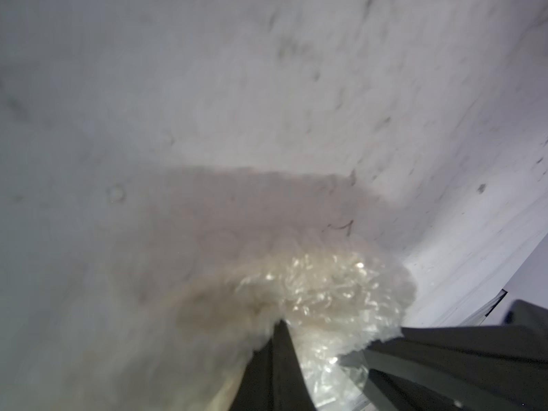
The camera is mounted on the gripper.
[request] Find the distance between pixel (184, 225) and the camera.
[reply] The distance between the camera and pixel (184, 225) comes out to 67 mm.
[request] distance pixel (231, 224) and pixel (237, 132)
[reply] The straight-line distance between pixel (231, 224) and pixel (237, 132) is 28 mm.
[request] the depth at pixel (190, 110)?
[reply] The distance from the camera to pixel (190, 110) is 53 mm.
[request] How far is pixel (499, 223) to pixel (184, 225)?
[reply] Pixel (499, 223) and pixel (184, 225) are 279 mm apart.
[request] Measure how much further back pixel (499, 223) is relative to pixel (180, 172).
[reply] Along the depth axis, pixel (499, 223) lies beyond pixel (180, 172) by 153 mm.
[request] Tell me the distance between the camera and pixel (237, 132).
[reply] Along the camera's viewing axis, pixel (237, 132) is 60 mm out.
